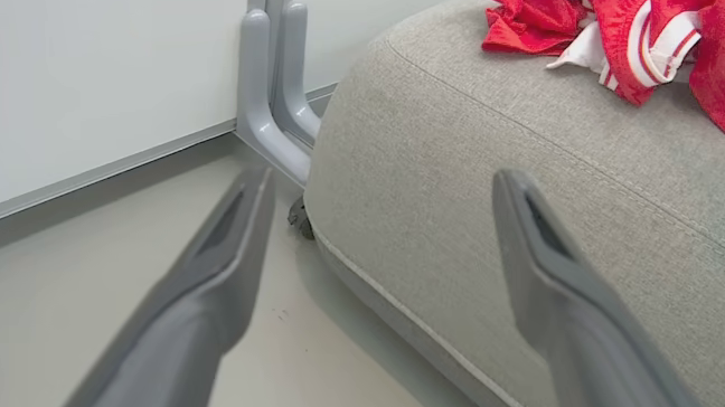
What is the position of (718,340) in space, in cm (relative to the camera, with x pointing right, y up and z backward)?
(22.4, -8.6, -34.2)

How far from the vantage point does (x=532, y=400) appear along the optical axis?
0.456 meters

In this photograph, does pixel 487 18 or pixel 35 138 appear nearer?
pixel 487 18

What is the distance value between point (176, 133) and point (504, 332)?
0.475 meters

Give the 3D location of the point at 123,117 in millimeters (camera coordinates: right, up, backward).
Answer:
(-275, 100, -625)

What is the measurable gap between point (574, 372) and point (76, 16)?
57.4 cm

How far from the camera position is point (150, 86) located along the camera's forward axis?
62.5 cm

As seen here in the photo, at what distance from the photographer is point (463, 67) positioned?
1.448 feet

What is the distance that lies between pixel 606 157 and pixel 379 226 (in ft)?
0.666

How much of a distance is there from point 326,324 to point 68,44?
401 mm

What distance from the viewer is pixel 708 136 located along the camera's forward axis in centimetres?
38.8

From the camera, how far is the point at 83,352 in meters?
0.549

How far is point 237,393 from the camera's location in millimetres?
553

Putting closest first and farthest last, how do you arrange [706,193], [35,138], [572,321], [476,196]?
[572,321]
[706,193]
[476,196]
[35,138]

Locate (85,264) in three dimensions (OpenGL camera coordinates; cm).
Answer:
(-31.1, -6.8, -62.2)

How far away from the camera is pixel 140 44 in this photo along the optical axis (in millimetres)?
583

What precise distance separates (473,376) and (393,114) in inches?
9.55

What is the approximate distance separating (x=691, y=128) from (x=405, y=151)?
216 mm

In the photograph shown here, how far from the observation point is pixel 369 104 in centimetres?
47.5

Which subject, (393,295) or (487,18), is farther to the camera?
(393,295)

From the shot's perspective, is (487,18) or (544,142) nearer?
(544,142)

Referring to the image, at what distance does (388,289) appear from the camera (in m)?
0.526

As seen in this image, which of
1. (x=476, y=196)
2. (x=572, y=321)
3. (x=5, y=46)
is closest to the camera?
(x=572, y=321)
